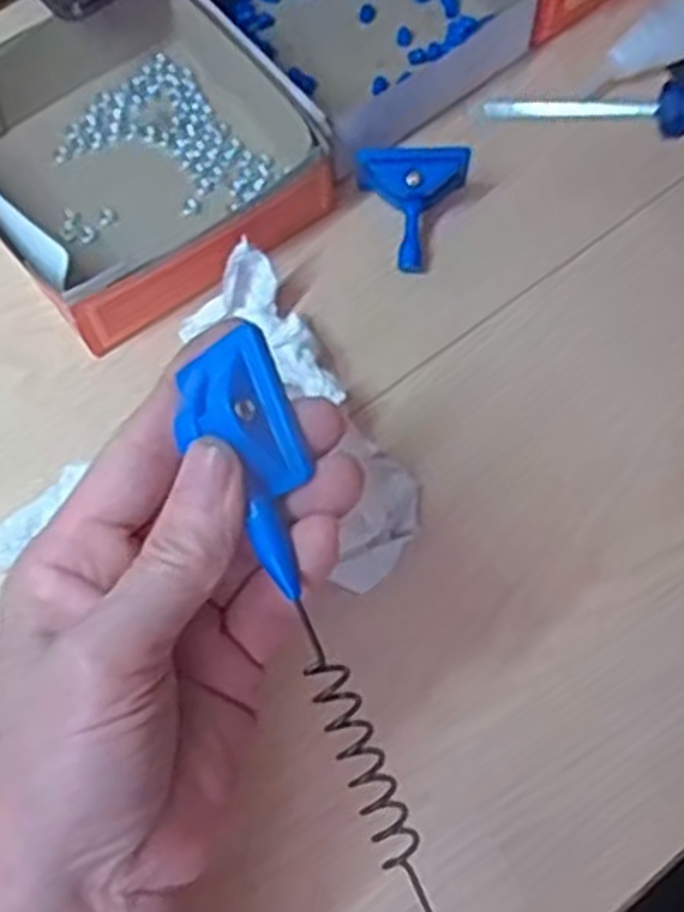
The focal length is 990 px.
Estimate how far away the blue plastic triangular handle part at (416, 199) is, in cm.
39.4
